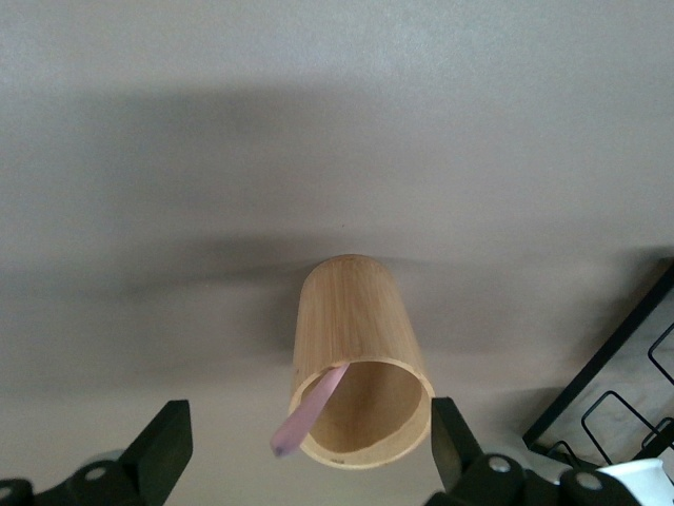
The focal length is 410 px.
Q1. Check the distance from my fingertips to the thin pinkish chopstick at x=308, y=412.
A1. 14 mm

